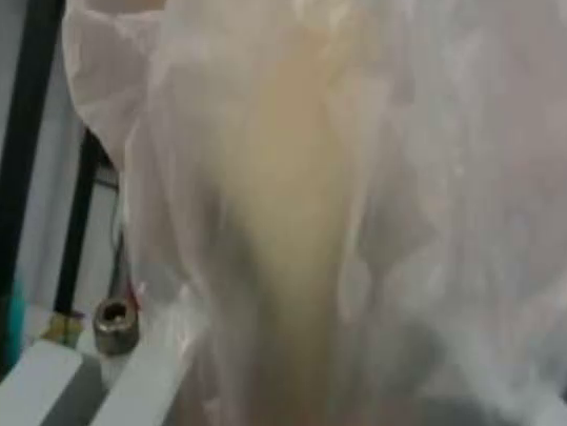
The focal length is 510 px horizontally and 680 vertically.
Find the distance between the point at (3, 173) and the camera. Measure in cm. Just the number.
70.6
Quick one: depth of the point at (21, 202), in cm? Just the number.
71.3
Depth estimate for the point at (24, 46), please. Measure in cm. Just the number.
68.4
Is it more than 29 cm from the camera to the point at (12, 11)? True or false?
True.
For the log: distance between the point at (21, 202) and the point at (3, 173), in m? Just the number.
0.041
